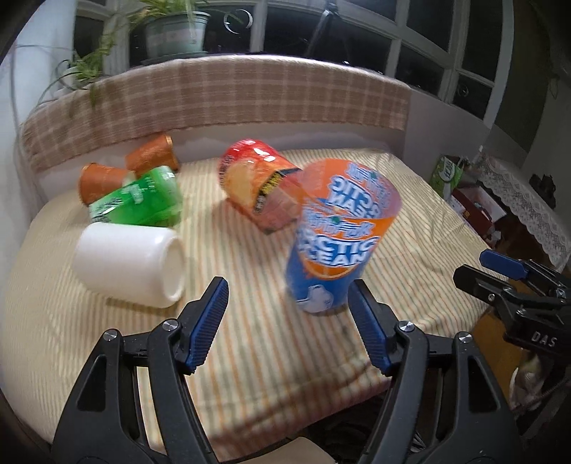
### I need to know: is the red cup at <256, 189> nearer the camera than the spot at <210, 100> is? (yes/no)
yes

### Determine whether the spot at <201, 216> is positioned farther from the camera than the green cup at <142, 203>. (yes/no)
yes

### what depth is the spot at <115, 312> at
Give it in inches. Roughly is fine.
around 6 inches

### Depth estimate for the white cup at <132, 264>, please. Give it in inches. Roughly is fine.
around 5 inches

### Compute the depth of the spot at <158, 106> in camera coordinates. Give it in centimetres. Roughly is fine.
around 30 centimetres

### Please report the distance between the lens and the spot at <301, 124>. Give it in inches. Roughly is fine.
around 17 inches

